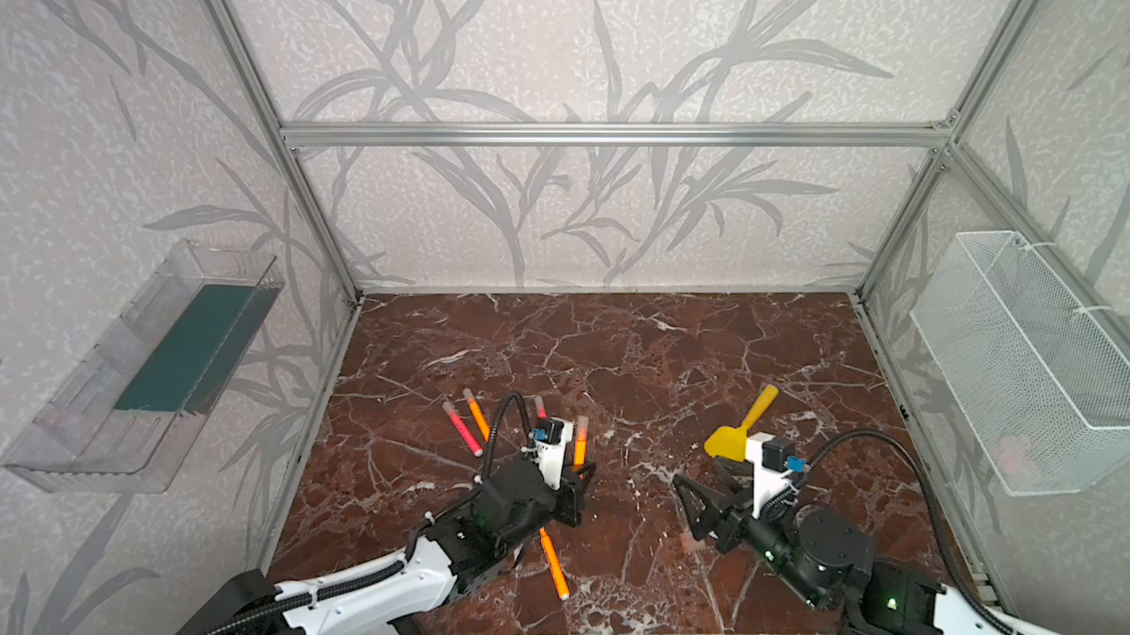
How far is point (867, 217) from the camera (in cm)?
114.2
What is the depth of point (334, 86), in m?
0.92
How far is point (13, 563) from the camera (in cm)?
54.4
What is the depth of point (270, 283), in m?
0.77
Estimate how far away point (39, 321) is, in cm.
56.3
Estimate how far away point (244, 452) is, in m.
0.90
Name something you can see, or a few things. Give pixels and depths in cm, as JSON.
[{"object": "white wire mesh basket", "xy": [1056, 399], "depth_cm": 63.4}]
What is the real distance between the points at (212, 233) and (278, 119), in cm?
24.9
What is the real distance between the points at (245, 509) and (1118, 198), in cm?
135.5
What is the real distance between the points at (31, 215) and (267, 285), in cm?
25.0
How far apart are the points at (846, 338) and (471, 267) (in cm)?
84.2
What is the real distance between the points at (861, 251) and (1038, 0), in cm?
51.2
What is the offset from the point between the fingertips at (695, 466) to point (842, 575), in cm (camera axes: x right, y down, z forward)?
11.2, 6.7, -17.3
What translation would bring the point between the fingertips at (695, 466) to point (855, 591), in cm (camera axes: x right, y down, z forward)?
12.4, 8.2, -17.5
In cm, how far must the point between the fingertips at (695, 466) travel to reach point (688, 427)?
31.0
